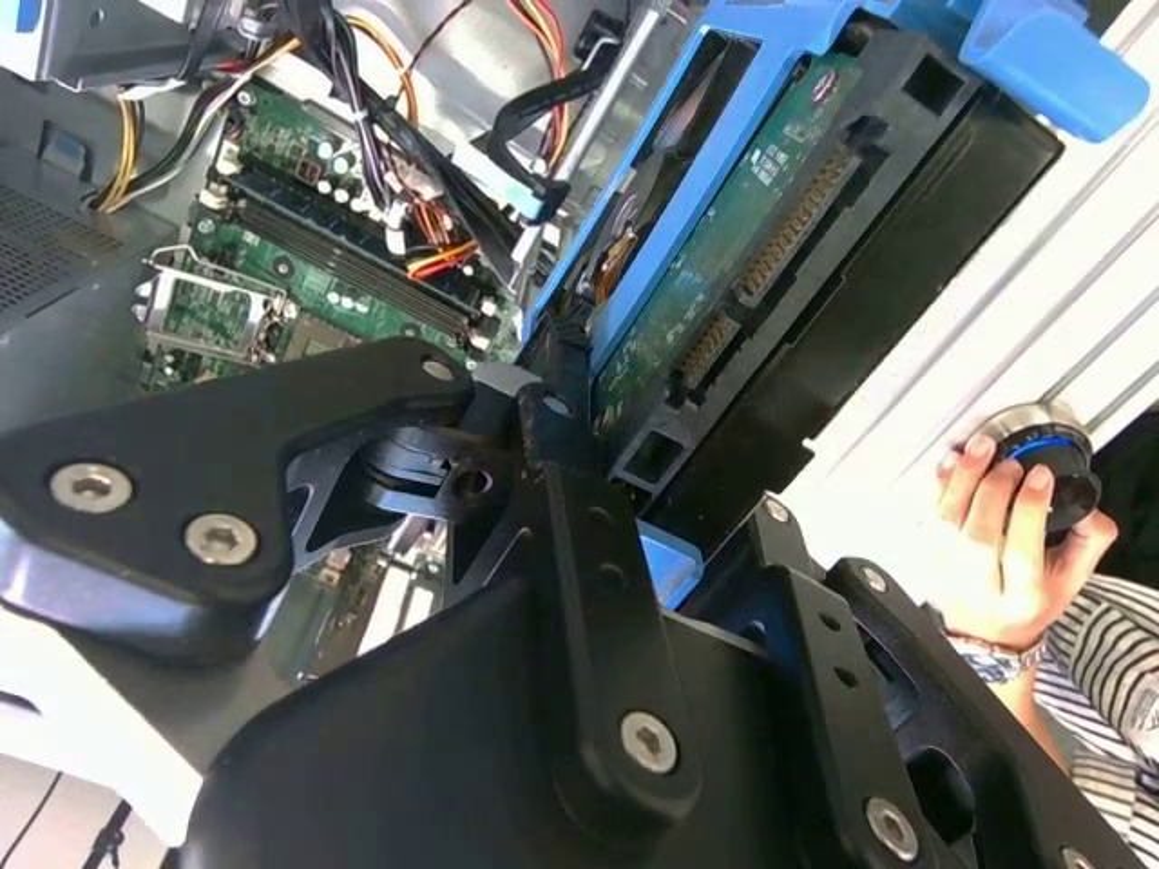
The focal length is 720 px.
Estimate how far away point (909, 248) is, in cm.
9.9
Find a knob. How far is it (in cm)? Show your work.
Position in the image: (1036, 453)
Edge pixels: (1012, 406), (1086, 513)
Span in the image = √((1086 - 1012)² + (513 - 406)²) = 130 px
True span ≈ 7.4 cm
Depth = focal length × true span / span in the image = 720 × 7.4 / 130 = 41.0 cm
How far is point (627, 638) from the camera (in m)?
0.073
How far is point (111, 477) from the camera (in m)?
0.066
